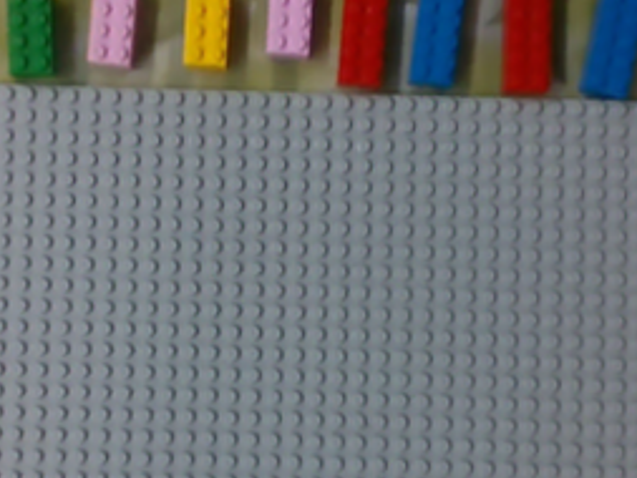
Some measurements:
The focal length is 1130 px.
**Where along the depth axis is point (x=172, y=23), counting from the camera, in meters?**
0.425m, roughly.

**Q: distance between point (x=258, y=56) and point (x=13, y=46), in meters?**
Just about 0.090m.

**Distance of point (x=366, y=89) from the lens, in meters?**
That's 0.428m.

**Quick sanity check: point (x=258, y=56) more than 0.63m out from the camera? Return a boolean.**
False

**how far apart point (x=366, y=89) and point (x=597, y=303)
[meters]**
Roughly 0.117m in a straight line.

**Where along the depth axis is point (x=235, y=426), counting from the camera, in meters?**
Point (x=235, y=426) sits about 0.418m away.

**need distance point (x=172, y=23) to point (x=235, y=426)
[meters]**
Approximately 0.152m.

